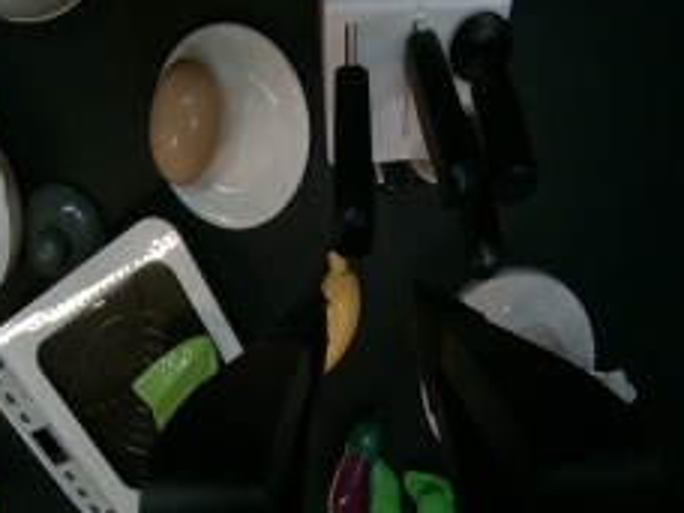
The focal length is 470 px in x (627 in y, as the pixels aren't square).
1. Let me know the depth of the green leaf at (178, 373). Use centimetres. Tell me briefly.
About 29.8 cm from the camera.
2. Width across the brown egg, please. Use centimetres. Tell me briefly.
3.9 cm
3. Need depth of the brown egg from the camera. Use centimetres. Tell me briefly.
26.8 cm, roughly.
